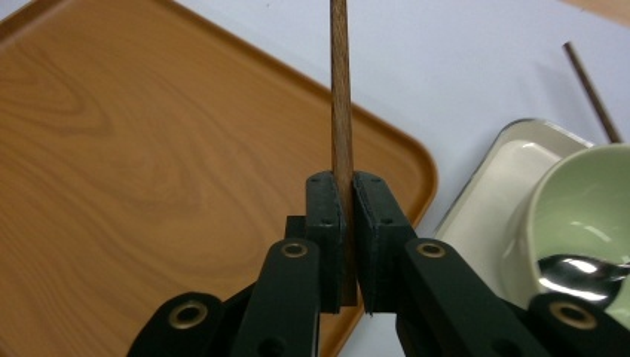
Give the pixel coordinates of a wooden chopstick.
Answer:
(341, 89)

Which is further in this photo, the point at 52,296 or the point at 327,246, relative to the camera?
the point at 52,296

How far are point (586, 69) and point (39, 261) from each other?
43.4 cm

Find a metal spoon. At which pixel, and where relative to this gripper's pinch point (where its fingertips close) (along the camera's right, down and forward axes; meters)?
(587, 269), offset (0.142, 0.044, 0.064)

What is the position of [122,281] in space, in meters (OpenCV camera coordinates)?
(-0.121, 0.065, 0.202)

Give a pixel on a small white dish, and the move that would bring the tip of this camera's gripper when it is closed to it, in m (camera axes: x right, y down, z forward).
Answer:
(489, 185), offset (0.115, -0.002, 0.114)

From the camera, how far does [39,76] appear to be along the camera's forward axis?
0.880ft

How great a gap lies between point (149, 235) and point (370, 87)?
0.649 feet

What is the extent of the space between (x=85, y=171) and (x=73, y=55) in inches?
4.69

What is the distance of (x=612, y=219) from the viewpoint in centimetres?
19.1

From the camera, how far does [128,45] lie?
0.920 ft

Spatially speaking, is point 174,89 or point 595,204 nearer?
point 595,204

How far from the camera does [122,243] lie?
0.693 ft

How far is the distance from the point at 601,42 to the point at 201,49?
0.35 metres

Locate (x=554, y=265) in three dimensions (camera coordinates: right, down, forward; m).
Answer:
(0.139, 0.050, 0.184)

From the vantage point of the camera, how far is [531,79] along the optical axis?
0.26m

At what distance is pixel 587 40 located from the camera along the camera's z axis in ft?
0.92

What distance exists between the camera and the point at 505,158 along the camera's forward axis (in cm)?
23.5

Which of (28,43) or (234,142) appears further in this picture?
(28,43)

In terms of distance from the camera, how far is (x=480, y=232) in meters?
0.21
